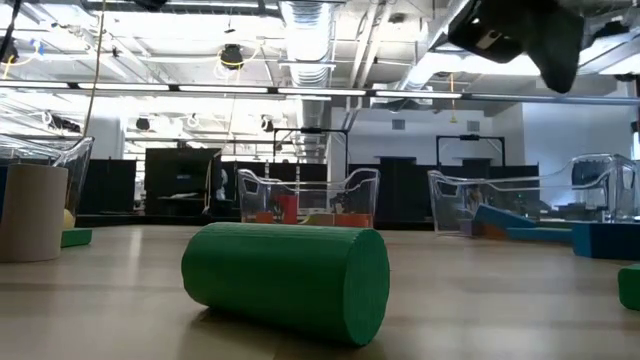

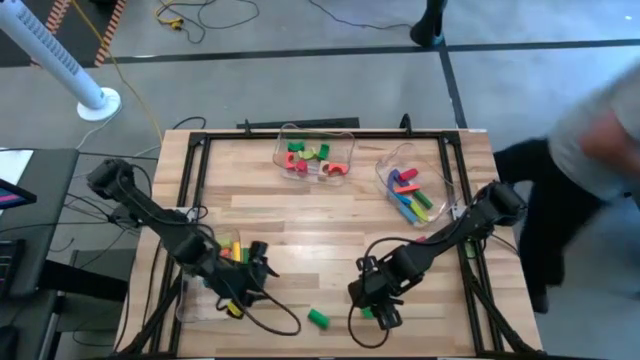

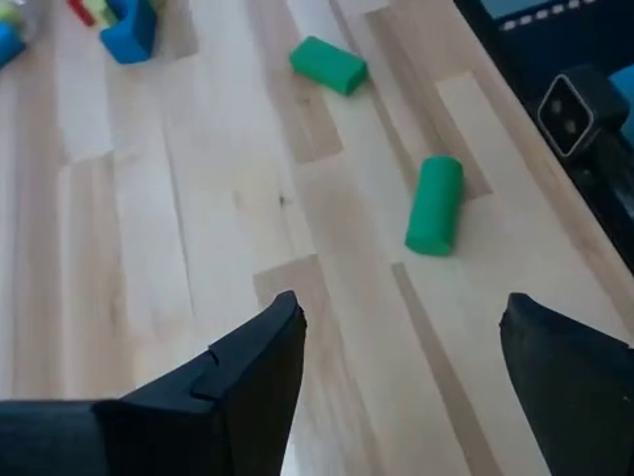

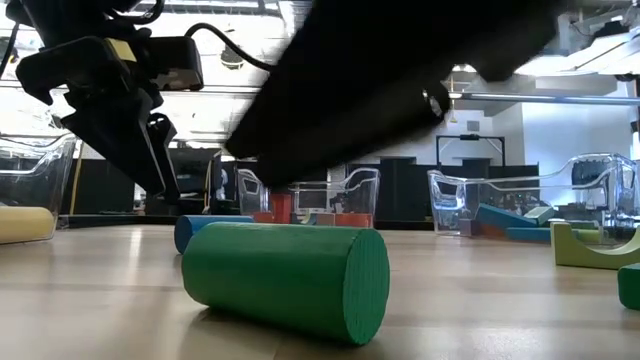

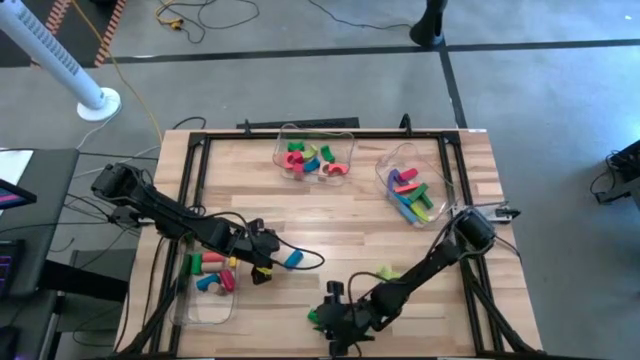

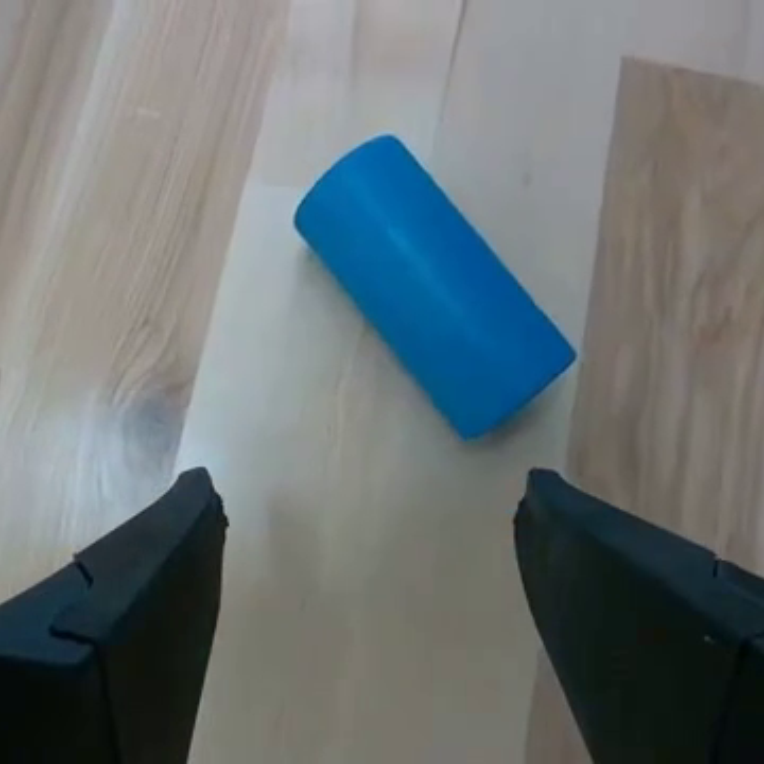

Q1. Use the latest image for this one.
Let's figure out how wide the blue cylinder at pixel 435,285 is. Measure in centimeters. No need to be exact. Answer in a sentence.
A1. A gripper closing on the blue cylinder at pixel 435,285 needs an opening of about 3 centimetres.

